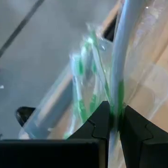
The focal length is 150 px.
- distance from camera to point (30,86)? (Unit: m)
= 1.386
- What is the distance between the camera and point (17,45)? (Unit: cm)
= 155.7
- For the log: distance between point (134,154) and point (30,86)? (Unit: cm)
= 140.8
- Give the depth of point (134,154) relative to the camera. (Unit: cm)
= 6.6
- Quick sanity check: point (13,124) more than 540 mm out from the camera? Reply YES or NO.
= YES
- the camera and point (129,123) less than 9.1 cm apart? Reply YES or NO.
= YES
